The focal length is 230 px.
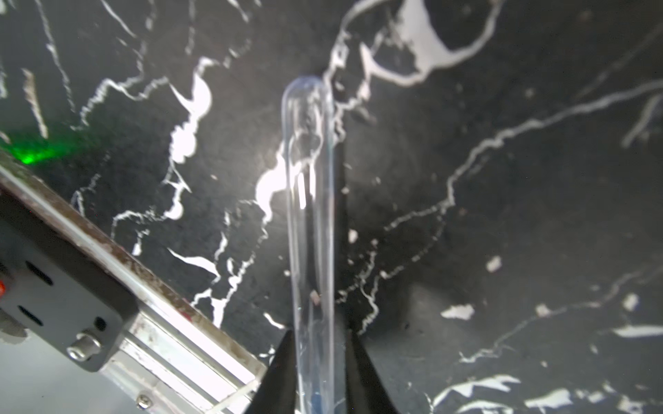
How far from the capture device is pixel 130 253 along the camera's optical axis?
0.094 m

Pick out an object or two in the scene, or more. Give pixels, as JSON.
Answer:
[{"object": "test tube", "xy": [310, 215]}]

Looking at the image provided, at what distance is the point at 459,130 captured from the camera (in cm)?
5.7

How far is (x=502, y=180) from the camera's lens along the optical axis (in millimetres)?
59

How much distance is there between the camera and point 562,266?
2.52 inches

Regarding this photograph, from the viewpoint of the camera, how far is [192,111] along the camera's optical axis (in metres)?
0.069

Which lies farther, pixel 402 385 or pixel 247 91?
pixel 402 385

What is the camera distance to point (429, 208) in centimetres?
6.5

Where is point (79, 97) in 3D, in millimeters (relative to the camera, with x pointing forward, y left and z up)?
(73, 77, 33)

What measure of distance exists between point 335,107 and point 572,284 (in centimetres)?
8.1

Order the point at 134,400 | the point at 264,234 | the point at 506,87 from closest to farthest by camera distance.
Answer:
the point at 506,87, the point at 264,234, the point at 134,400

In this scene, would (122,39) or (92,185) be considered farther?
(92,185)

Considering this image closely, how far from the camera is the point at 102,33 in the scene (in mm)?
65

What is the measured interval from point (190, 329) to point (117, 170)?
0.218 ft

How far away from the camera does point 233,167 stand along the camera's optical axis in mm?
73

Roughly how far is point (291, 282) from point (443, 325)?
0.053 metres

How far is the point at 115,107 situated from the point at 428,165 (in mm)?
96

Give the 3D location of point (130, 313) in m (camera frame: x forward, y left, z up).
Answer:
(0.100, 0.083, -0.042)
